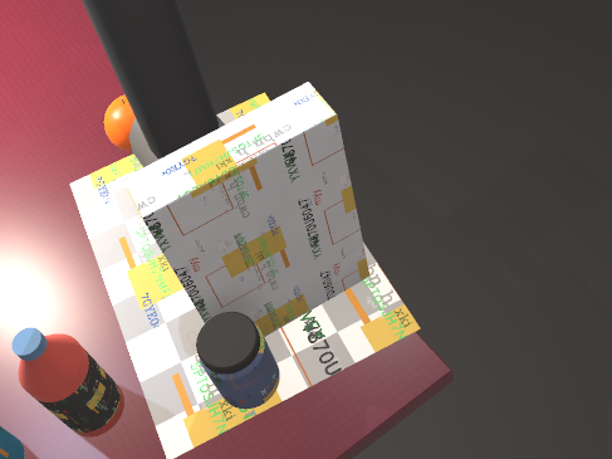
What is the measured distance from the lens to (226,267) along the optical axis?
75.2 centimetres

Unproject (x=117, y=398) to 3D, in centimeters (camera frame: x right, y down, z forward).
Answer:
(-21.2, 18.9, 84.7)

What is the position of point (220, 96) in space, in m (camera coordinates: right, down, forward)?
(-0.266, -0.414, 2.319)

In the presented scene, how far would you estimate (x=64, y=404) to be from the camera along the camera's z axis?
77.4 cm

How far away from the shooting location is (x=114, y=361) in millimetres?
899

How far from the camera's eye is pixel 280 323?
2.883 ft

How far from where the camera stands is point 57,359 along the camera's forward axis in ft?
2.454

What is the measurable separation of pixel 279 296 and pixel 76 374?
0.228 meters

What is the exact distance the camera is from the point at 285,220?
0.746 meters

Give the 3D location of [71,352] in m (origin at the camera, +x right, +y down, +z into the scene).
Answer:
(-0.238, 0.125, 0.762)

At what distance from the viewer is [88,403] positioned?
79.6 centimetres

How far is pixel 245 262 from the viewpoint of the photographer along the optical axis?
2.498ft

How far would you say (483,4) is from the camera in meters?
2.350
